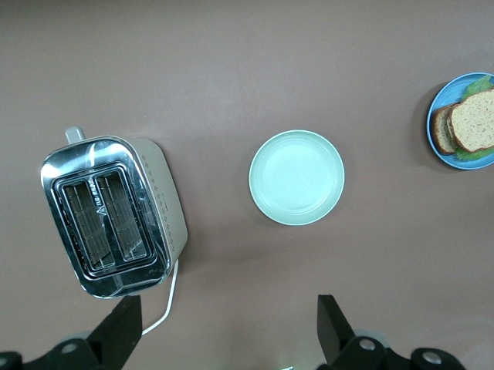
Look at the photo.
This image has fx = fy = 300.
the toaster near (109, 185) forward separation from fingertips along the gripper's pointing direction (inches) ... 11.8
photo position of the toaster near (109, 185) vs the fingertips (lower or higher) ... higher
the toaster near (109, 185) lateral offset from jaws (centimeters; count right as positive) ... -20.7
